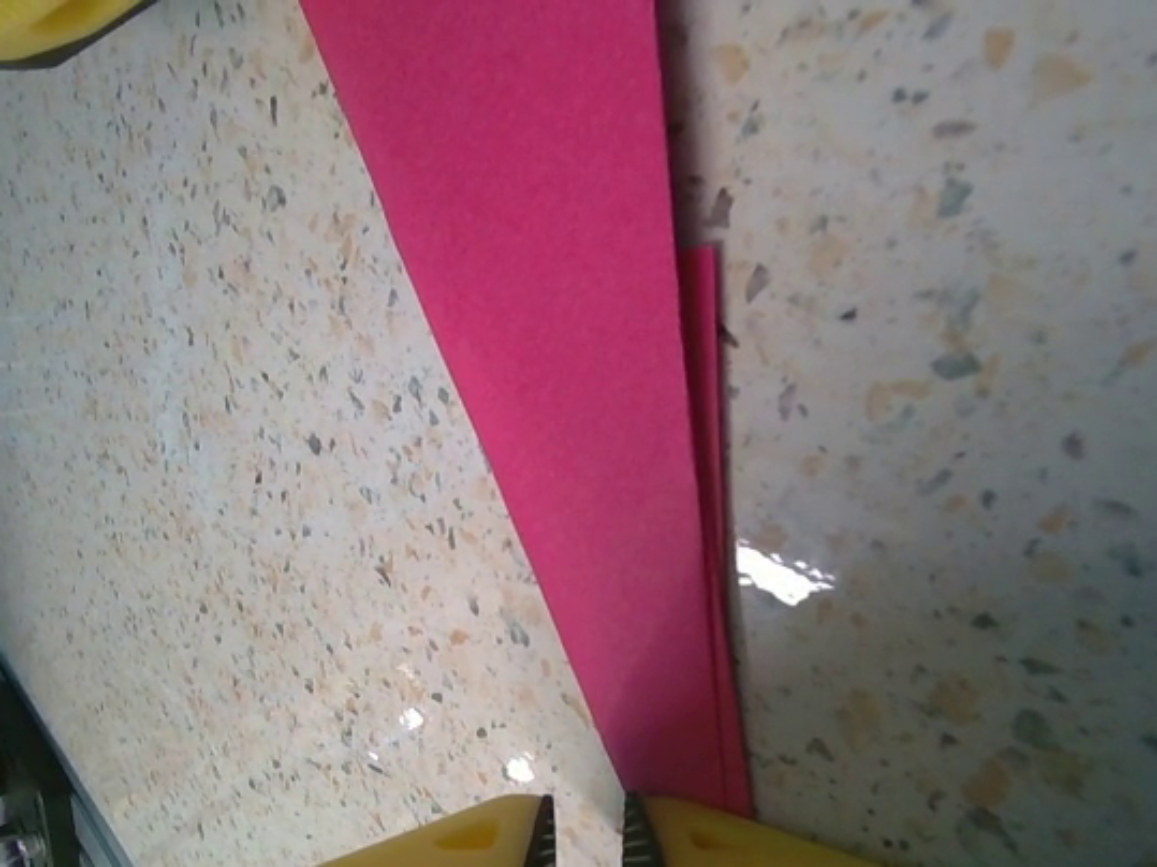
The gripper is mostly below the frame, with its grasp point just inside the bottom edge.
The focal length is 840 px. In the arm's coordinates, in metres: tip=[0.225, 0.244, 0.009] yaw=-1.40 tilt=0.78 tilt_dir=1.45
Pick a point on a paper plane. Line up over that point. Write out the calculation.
Paper plane: pixel (533, 277)
Spot straight below the gripper: (627, 812)
Offset right in the picture ≈ -0.007 m
Offset up in the picture ≈ 0.059 m
Picture right, in the arm's axes = (cos(yaw), sin(yaw)) = (cos(-1.40), sin(-1.40)) = (0.170, -0.985)
Picture up, in the arm's axes = (-sin(yaw), cos(yaw)) = (0.985, 0.170)
Move = offset right × picture right + offset up × picture up = -0.007 × (0.170, -0.985) + 0.059 × (0.985, 0.170) = (0.057, 0.017) m
Goal = tip + move = (0.225, 0.244) + (0.057, 0.017) = (0.282, 0.261) m
Length of the move = √(0.057² + 0.017²) = 0.059 m
Lined up before moving (within 0.02 m)? 0.059 ≥ 0.02, so no
